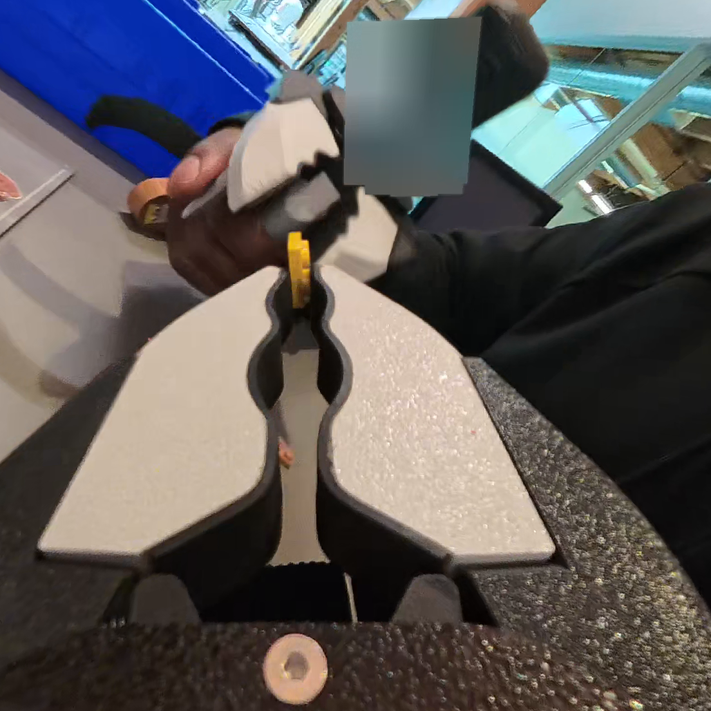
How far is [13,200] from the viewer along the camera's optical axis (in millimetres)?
238

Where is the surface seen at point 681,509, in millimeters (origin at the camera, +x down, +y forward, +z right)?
(72, 281, 156)

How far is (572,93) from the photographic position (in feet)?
15.536

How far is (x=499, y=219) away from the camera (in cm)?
105.1

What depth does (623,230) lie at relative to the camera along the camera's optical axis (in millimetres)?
402

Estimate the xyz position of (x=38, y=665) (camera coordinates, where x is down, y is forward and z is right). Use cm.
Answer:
(2.9, 4.9, -3.0)

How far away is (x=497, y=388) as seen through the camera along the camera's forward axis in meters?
0.092

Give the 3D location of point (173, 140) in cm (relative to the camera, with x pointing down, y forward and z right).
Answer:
(-9.2, 20.3, -7.8)

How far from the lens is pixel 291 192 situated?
231 mm

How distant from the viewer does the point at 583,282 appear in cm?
38.5

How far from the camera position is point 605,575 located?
67mm

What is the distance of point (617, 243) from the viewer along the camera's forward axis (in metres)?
0.399
